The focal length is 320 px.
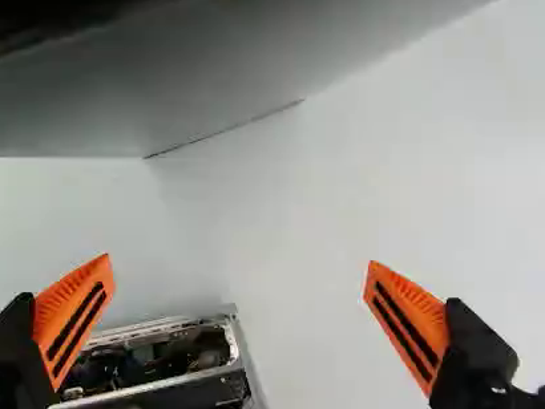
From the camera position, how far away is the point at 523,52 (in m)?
1.054

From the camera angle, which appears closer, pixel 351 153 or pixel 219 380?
pixel 219 380

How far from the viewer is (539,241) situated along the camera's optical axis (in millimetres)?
1172

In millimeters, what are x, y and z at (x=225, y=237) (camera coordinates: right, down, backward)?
(-131, 89, -863)

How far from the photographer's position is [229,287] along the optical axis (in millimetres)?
884

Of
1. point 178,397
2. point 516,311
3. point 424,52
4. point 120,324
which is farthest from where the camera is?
point 516,311

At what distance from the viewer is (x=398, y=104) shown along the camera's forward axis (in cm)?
96.9

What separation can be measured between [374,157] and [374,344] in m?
0.589

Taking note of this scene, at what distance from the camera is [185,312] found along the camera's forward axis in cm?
85.6

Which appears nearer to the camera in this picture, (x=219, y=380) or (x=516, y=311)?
(x=219, y=380)

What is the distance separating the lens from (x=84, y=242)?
2.415ft

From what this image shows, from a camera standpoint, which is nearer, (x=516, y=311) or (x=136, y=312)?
(x=136, y=312)

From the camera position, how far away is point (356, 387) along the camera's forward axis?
3.432 feet

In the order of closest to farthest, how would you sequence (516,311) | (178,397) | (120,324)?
(178,397), (120,324), (516,311)

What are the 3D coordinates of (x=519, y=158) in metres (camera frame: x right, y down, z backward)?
(0.800, -0.150, -1.104)

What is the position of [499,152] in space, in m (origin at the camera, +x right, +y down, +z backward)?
(0.722, -0.169, -1.081)

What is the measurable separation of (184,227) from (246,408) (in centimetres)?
45.5

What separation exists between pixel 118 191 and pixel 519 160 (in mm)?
1236

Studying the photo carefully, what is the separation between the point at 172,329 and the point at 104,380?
188 millimetres

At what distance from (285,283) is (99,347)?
20.18 inches

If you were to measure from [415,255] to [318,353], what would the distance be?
433mm

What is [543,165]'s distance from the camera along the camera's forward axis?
3.717ft

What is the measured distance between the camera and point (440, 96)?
1.000 meters
